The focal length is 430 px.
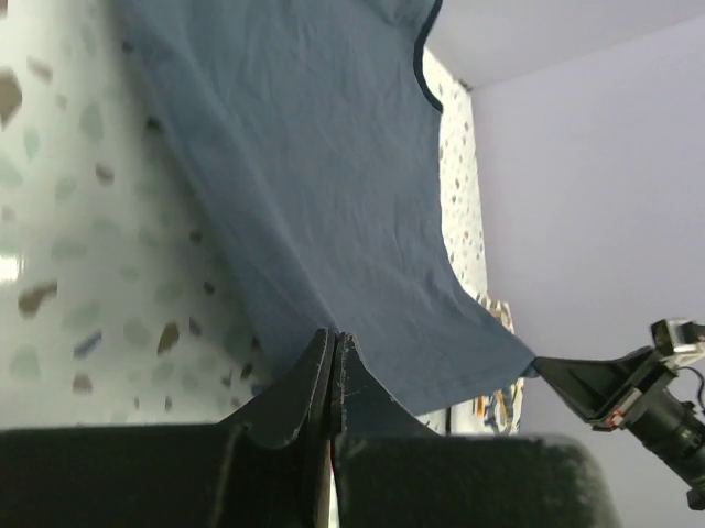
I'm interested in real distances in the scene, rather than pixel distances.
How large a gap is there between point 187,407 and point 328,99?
0.294 meters

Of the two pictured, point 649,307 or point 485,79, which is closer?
point 649,307

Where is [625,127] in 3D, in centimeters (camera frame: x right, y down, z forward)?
(47.0, -24.9, 75.2)

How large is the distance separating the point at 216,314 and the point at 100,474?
0.898ft

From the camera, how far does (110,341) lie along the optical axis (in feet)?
0.762

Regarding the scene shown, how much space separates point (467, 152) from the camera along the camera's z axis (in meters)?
0.804

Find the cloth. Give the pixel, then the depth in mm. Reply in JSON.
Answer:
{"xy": [320, 176], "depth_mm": 382}

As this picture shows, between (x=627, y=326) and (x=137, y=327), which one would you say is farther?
(x=627, y=326)

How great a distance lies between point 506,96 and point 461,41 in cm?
20.1

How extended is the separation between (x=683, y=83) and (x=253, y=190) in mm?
795

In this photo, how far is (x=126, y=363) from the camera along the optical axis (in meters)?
0.238

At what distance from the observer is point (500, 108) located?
87.1 centimetres

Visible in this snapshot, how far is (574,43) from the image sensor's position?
74.7 centimetres

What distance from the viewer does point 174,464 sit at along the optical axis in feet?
0.103

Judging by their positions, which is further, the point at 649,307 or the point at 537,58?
the point at 537,58

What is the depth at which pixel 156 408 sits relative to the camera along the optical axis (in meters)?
0.250

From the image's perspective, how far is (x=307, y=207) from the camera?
0.364 m

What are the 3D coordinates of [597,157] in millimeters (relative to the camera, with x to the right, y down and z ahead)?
(433, -200, 774)
